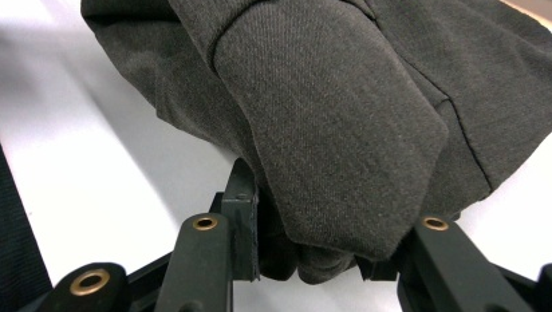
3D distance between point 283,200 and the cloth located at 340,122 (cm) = 2
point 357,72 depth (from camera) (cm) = 7
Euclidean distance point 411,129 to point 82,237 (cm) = 15
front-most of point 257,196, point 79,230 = point 257,196
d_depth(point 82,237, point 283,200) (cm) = 6
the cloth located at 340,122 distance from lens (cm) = 7
